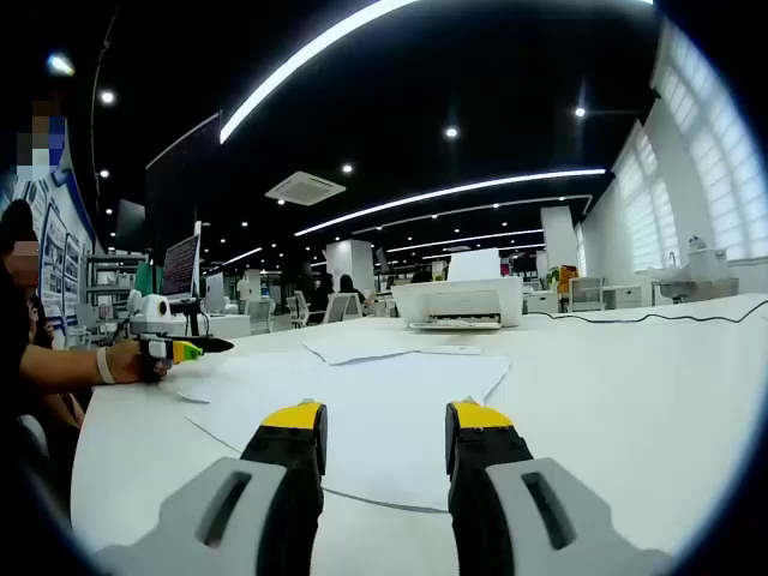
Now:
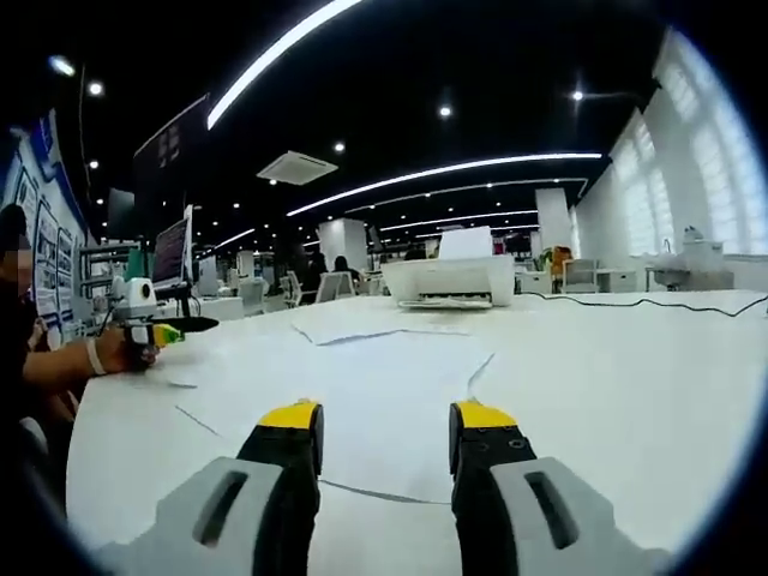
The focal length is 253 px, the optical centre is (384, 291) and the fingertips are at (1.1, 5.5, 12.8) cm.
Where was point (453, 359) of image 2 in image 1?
[463, 378]
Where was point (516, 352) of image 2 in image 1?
[527, 370]
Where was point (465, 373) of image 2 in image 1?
[479, 393]
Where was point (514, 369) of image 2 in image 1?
[525, 386]
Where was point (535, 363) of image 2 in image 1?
[546, 380]
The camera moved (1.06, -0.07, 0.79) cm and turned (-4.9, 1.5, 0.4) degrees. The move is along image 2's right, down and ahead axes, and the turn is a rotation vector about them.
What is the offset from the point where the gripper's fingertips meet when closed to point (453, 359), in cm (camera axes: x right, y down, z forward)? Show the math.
Match in image 1: (463, 378)
Lens distortion: small
With the camera's turn undone = (463, 378) rotated by (4.9, -1.5, -0.4) degrees = (454, 353)
Disparity in y = 353 - 359 = -6 px, too small to triangulate
Depth ≈ 31.4 cm
Right of the camera ≈ 8.9 cm
Down from the camera ≈ 8.8 cm
From the fingertips = (right, down, depth) - fingertips = (8.9, 8.8, 31.4) - (1.1, 5.5, 12.8) = (7.8, 3.3, 18.6) cm
Between the fingers? no
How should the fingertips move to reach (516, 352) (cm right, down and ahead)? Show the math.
Match in image 1: (527, 370)
Lens distortion: too large to triangulate
Depth ≈ 30.6 cm
Right of the camera ≈ 18.0 cm
Down from the camera ≈ 8.3 cm
From the fingertips = (right, down, depth) - fingertips = (18.0, 8.3, 30.6) - (1.1, 5.5, 12.8) = (16.9, 2.8, 17.8) cm
Between the fingers? no
